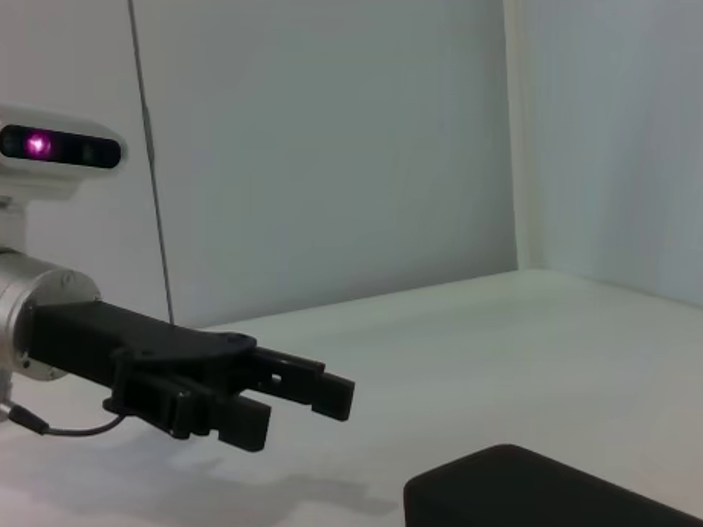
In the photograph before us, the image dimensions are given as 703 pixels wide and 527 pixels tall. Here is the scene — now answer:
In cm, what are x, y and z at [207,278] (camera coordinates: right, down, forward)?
(-12.4, 1.3, 80.6)

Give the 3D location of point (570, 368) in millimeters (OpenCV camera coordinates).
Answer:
(152, 73, 639)

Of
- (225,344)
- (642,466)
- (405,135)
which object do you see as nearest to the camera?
(225,344)

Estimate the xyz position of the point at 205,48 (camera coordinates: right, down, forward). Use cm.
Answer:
(-11.9, -17.7, 76.1)

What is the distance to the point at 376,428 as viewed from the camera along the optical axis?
56.1 centimetres

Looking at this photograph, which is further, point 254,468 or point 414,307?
point 414,307

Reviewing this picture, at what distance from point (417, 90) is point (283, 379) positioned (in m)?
0.503

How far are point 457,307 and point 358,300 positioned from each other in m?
0.102

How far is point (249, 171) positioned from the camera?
80.2 cm

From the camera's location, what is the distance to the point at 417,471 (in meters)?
0.500

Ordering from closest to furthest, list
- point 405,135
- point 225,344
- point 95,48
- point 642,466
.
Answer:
point 225,344, point 642,466, point 95,48, point 405,135

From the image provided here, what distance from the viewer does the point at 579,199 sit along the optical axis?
2.801 ft

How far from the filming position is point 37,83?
0.712m

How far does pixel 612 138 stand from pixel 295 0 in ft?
0.977

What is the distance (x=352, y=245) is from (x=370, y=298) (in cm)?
5.4

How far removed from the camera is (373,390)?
62.7 cm

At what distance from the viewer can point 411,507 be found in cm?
40.7

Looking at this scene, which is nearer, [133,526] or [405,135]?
[133,526]

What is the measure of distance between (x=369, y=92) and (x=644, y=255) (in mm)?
284

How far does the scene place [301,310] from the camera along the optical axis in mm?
845

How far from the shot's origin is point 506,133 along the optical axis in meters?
0.911

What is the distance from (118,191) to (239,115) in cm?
11.8

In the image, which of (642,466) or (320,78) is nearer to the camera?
(642,466)
